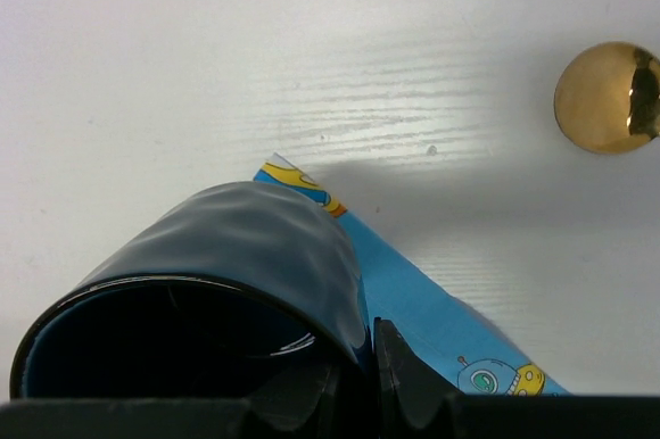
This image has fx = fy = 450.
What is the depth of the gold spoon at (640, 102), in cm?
17.0
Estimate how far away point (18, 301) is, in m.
0.312
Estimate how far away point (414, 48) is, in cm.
19.6
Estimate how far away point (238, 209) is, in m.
0.131
